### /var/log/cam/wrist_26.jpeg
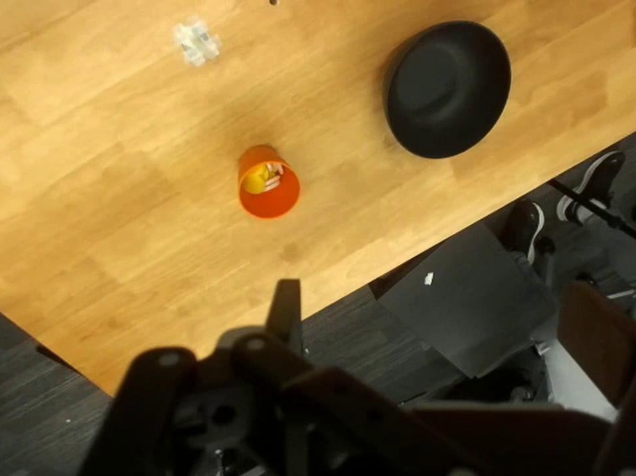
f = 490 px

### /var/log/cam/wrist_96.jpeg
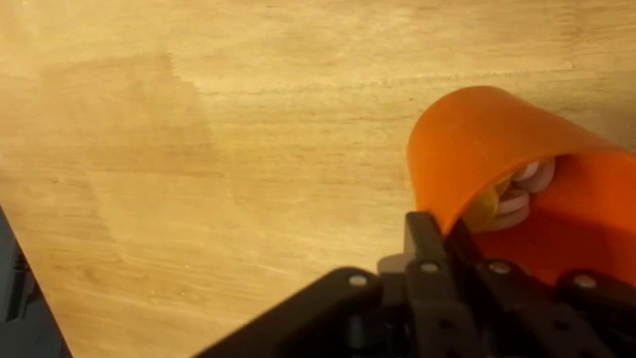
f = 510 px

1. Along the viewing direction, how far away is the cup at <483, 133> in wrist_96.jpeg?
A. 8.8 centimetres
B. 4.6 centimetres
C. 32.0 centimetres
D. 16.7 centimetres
D. 16.7 centimetres
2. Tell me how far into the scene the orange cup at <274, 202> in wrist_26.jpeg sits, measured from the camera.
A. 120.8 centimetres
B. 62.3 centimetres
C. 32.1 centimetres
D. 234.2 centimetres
B. 62.3 centimetres
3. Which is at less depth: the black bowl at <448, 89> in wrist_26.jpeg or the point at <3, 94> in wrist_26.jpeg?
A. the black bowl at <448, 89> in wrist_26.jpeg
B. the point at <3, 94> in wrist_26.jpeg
B. the point at <3, 94> in wrist_26.jpeg
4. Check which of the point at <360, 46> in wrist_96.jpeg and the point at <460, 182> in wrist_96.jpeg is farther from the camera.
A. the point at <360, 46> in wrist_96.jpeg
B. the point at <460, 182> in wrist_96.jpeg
A. the point at <360, 46> in wrist_96.jpeg
